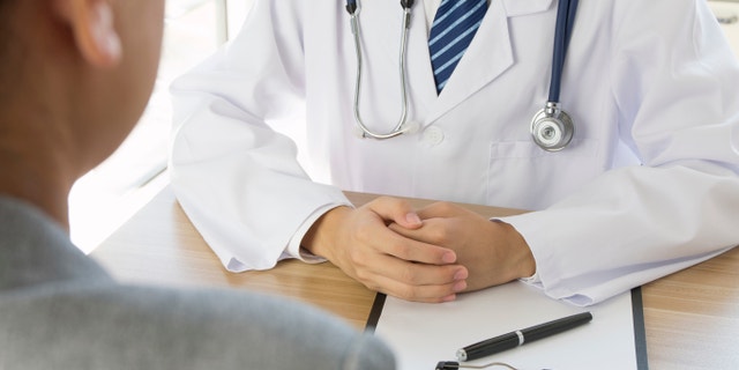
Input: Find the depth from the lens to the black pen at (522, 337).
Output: 126.0 centimeters
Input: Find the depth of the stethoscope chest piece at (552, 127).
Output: 152.6 centimeters
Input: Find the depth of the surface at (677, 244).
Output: 137.5 centimeters
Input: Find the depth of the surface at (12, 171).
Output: 83.1 centimeters
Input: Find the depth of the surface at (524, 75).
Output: 154.9 centimeters
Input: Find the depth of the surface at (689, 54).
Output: 146.6 centimeters
